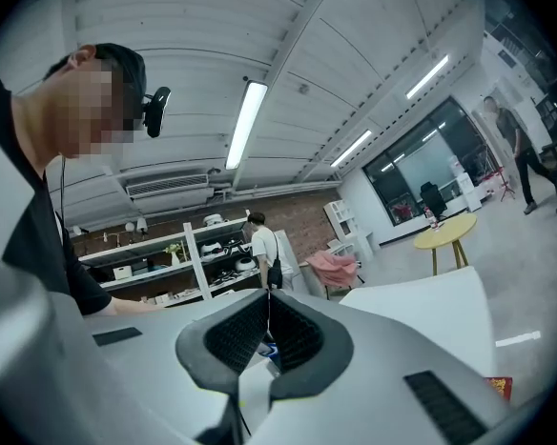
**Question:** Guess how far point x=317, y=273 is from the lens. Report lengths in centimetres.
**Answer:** 259.3 cm or so.

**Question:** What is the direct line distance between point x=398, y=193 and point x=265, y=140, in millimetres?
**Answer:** About 4147 mm, straight-line.

